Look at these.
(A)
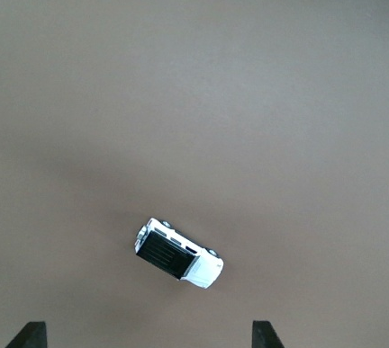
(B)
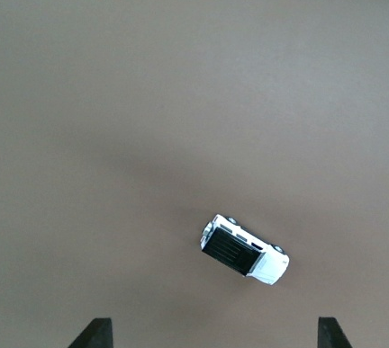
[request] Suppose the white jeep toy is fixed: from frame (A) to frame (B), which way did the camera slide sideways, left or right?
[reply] Left.
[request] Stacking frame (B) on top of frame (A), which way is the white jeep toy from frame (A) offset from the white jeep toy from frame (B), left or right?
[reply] Left.
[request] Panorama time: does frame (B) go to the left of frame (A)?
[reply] Yes.
